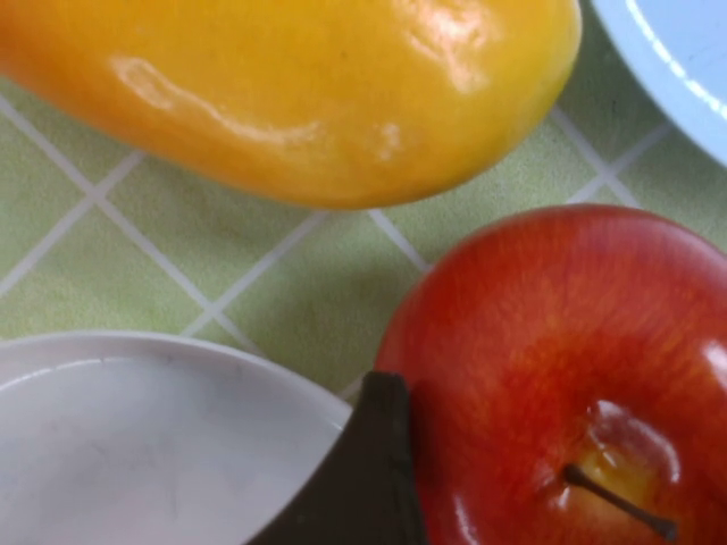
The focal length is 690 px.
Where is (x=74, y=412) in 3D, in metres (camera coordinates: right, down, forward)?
(-0.073, 0.032, 0.179)

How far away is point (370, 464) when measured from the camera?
0.081m

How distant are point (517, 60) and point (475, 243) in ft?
0.101

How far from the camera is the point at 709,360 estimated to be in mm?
101

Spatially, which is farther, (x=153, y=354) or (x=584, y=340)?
(x=153, y=354)

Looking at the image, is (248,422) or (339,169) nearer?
(339,169)

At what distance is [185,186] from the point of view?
0.169 metres

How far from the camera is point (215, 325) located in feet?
0.579

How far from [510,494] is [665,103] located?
9.5 centimetres

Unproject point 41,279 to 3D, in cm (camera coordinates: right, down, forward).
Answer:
(-8.0, -0.2, 17.5)

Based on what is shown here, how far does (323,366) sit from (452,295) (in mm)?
73

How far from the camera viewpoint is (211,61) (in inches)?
4.36

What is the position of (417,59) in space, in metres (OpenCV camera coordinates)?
(0.009, -0.037, 0.111)

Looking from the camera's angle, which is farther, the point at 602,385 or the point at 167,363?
the point at 167,363

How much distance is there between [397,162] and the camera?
0.392ft

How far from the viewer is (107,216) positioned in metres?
0.171

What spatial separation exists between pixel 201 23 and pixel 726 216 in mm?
130

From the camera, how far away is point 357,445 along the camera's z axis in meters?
0.086

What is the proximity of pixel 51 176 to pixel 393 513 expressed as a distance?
0.133 meters

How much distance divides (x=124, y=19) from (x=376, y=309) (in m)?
0.092

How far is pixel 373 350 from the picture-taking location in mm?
177
